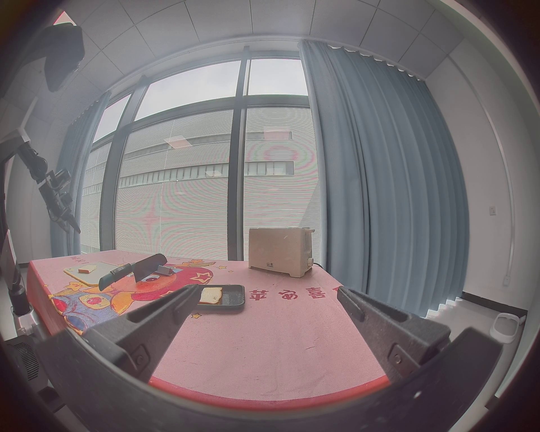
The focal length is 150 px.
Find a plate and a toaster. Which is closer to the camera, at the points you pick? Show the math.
Plate: at (235, 303), depth ~ 28.1 cm
Toaster: at (280, 251), depth ~ 48.9 cm
Comparison: 28.1 < 48.9
Answer: plate
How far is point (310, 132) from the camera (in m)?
1.05
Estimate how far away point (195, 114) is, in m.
1.12
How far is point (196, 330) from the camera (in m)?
0.19
